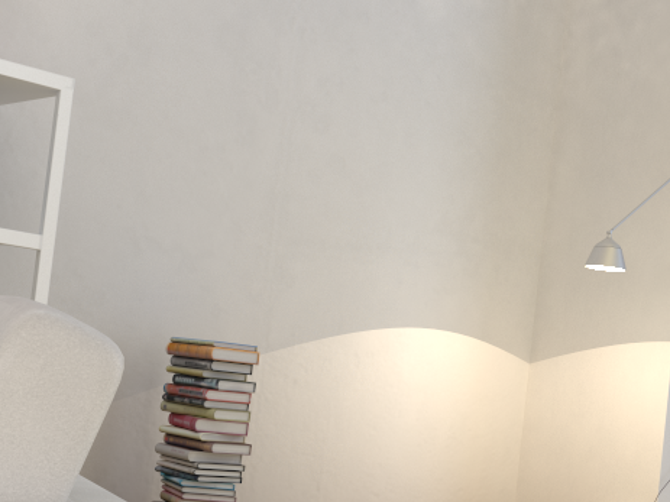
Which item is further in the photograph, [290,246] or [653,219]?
[653,219]

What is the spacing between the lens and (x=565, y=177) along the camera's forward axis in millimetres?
5898

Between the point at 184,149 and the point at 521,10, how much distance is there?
1.99 m

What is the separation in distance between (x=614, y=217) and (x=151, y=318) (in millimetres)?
2255

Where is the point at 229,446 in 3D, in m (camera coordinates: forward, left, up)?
(4.08, 0.34, -0.63)

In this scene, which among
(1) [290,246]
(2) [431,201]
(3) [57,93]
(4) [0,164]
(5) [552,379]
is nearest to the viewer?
(3) [57,93]

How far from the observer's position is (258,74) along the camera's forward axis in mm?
4759

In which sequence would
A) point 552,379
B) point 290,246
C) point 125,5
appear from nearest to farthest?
point 125,5
point 290,246
point 552,379

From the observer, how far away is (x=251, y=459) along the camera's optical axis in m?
4.75

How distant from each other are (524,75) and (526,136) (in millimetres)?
269

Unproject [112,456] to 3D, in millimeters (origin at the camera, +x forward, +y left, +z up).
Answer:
(4323, 761, -703)

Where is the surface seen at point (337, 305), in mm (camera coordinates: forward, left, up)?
(5054, -10, -217)

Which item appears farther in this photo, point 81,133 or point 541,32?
point 541,32

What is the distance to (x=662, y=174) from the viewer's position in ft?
18.2

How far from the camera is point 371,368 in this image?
5183mm

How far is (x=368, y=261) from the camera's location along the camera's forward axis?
203 inches

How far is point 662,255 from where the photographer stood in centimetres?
548

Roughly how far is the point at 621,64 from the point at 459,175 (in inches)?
35.7

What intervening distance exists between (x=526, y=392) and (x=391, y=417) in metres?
0.87

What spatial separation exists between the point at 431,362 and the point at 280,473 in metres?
0.93

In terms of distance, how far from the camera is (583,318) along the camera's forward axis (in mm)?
5707

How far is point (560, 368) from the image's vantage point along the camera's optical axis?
5755 mm
